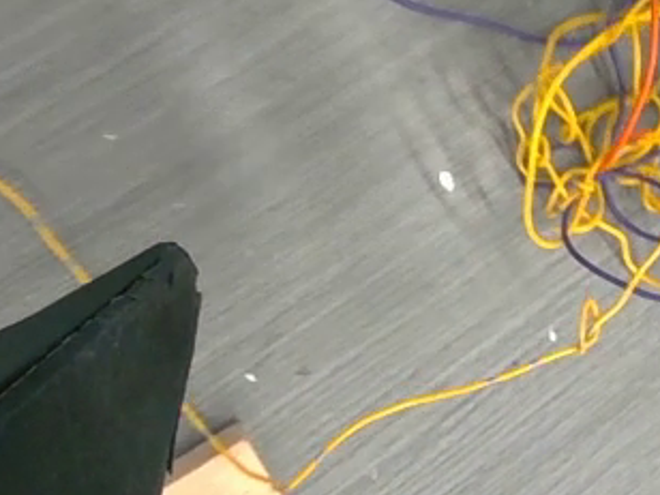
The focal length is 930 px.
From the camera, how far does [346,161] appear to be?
0.887ft

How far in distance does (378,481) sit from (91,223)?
115 mm

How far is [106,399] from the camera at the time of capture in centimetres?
11.5

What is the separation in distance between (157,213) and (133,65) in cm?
4.1

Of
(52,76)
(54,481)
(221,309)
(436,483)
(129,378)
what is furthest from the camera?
(436,483)

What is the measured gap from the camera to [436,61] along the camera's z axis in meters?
0.270

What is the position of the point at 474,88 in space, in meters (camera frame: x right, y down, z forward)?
(0.044, -0.048, 0.274)

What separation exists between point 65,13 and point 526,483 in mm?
198

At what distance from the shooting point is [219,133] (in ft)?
0.858

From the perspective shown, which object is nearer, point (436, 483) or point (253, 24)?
point (253, 24)

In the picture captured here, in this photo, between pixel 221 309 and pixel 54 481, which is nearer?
pixel 54 481

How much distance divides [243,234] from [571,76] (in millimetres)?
111

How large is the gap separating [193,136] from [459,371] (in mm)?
108

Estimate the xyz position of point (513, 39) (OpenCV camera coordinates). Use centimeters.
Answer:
(5.6, -6.3, 27.4)

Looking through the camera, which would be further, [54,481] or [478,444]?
[478,444]

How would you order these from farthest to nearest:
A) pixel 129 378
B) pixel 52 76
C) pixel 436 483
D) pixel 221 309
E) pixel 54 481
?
pixel 436 483
pixel 221 309
pixel 52 76
pixel 129 378
pixel 54 481

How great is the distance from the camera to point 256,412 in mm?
278

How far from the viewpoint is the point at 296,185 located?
269 mm

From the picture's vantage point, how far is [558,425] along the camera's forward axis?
300mm

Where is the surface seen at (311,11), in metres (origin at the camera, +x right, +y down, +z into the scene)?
(-0.005, -0.067, 0.261)

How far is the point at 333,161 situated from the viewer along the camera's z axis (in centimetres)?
26.9

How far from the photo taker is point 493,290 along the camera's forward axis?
0.942 ft

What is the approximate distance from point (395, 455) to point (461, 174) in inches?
3.48
